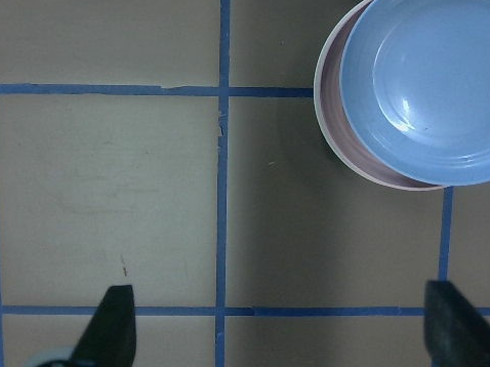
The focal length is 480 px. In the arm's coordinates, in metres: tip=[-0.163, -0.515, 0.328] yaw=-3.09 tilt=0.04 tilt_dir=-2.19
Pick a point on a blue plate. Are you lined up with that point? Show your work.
Blue plate: at (454, 56)
Where the gripper would land: (246, 151)
Error right in the image ~ 0.192 m
Error up in the image ~ 0.090 m
Image right, in the arm's axes = (cos(yaw), sin(yaw)) = (cos(-3.09), sin(-3.09)) = (-0.999, -0.052)
Image up, in the arm's axes = (-sin(yaw), cos(yaw)) = (0.052, -0.999)
Move = error right * image right + error up * image up = 0.192 * (-0.999, -0.052) + 0.090 * (0.052, -0.999) = (-0.187, -0.100) m
Target = tip + move = (-0.163, -0.515) + (-0.187, -0.100) = (-0.350, -0.615) m
Distance to move = sqrt((-0.187)**2 + (-0.100)**2) = 0.212 m
Lined up (within 0.02 m)? 0.212 >= 0.02, so no
